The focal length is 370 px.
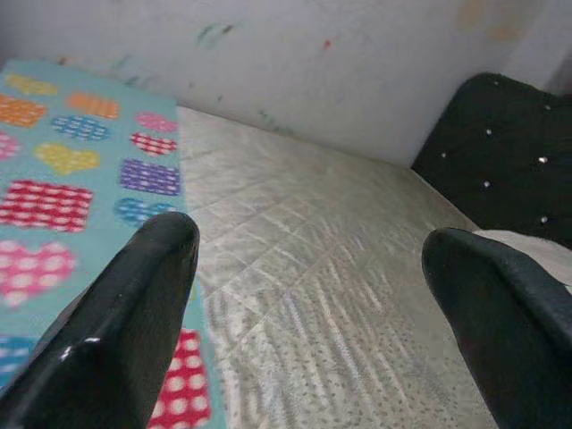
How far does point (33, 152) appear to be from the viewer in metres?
0.753

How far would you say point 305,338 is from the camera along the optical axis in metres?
0.623

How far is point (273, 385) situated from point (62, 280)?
0.347 m

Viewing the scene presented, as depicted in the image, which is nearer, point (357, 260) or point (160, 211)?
point (160, 211)

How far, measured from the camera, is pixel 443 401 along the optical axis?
0.620 m

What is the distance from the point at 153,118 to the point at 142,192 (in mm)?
426

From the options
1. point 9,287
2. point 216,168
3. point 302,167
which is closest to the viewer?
point 9,287

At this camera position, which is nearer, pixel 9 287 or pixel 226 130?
pixel 9 287

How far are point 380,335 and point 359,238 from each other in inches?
13.77

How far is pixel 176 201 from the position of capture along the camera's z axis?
81.5 cm

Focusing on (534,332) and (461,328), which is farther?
(461,328)

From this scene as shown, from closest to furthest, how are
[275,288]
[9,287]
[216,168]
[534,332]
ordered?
[534,332], [9,287], [275,288], [216,168]

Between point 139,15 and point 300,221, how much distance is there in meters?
0.857

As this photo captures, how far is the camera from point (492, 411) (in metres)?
0.074

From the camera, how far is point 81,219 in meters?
0.653

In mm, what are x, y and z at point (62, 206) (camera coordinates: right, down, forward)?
(-416, -15, 661)

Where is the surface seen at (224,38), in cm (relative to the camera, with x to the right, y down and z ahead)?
(-23.0, -62.3, 128.6)

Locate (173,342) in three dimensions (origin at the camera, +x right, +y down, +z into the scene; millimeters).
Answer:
(-27, 30, 86)

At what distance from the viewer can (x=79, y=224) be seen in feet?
2.095

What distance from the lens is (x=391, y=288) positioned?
85.6 centimetres

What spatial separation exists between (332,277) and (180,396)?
1.377 feet

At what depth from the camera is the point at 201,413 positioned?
0.451 m

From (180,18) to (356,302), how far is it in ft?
3.525
